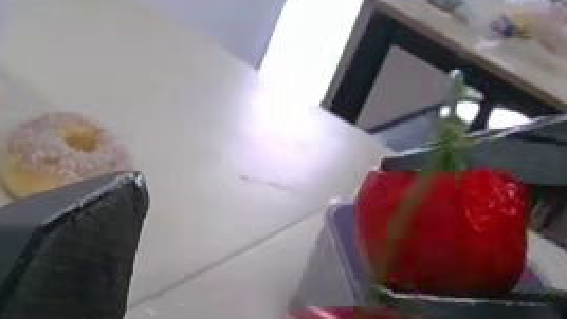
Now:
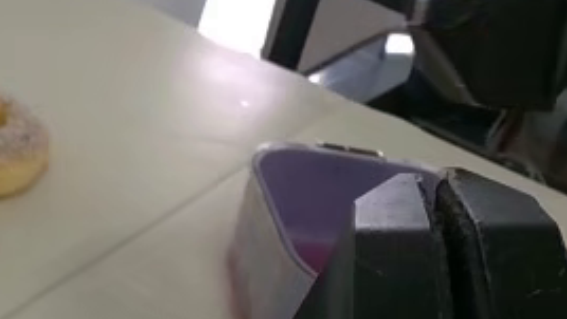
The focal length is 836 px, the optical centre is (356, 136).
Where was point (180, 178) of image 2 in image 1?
[248, 220]
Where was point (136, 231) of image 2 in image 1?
[204, 266]
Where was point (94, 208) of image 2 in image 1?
[166, 239]
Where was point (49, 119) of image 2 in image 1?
[130, 149]
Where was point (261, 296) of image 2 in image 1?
out of view
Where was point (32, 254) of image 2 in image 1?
hidden
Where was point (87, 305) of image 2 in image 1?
out of view
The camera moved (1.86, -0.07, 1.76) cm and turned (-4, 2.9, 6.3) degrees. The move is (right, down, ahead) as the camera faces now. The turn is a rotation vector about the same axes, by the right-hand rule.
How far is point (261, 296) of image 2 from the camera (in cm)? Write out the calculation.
Match in image 1: out of view, so can't triangulate
Depth by eye ~ 39.4 cm
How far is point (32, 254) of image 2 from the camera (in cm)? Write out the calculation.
Match in image 1: hidden, so can't triangulate
Depth by eye ~ 43.1 cm
